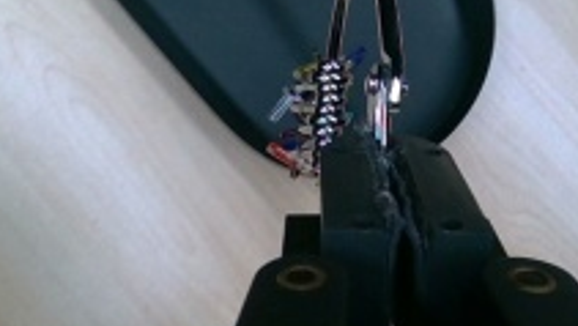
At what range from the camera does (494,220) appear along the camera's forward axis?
331mm

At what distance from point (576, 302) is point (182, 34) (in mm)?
288

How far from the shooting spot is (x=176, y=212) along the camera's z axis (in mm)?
334

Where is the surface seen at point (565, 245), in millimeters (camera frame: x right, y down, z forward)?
(160, 47, 332)

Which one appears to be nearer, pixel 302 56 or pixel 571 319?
pixel 571 319

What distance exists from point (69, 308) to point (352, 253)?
0.296 metres

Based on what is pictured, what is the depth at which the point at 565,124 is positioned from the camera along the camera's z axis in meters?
0.328

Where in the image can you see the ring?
(365,12)

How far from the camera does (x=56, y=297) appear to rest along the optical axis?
0.337 m

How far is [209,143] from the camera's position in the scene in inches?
13.05

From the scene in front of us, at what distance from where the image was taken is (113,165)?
1.092 ft

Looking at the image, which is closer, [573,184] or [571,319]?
[571,319]

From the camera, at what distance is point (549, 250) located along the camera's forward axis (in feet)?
1.091

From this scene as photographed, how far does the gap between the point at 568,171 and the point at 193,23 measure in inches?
8.88

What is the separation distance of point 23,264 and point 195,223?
0.097 meters

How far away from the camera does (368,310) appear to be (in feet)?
0.264

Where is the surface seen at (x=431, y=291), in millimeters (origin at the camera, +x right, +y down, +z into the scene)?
(19, 17, 78)
